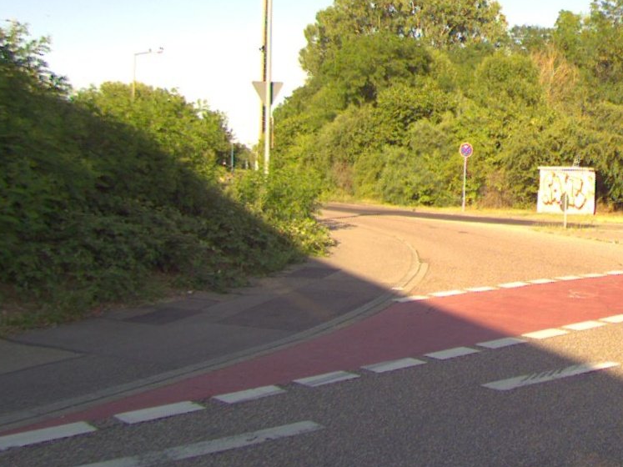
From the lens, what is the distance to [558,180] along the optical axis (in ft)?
118

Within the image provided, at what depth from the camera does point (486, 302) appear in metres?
10.2

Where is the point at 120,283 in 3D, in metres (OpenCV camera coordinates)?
(-2.09, 0.54, 10.12)

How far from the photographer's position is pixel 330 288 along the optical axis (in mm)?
11441

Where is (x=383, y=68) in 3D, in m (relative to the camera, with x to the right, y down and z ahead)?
(4.33, -9.54, 49.84)

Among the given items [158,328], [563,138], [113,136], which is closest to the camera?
[158,328]

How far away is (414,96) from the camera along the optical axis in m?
44.8

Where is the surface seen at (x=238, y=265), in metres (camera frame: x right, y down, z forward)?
(-1.01, 0.45, 12.76)

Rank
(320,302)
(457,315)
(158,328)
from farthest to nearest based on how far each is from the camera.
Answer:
1. (320,302)
2. (457,315)
3. (158,328)

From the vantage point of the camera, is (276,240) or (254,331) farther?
(276,240)

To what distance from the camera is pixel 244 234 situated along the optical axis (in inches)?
544

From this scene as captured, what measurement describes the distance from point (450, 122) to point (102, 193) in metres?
33.2

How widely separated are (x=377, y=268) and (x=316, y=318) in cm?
420

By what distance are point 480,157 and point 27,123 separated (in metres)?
33.6

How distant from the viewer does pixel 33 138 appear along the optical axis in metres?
10.5

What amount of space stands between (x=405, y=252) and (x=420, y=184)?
83.1 feet

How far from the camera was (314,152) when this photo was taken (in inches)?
2017

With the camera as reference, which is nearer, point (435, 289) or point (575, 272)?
point (435, 289)

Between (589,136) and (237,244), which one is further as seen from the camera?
(589,136)

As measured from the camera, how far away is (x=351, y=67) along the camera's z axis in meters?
50.6

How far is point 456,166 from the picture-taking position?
4041 cm

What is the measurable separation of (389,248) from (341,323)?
24.4 ft

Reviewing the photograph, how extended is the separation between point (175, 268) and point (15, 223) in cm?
268
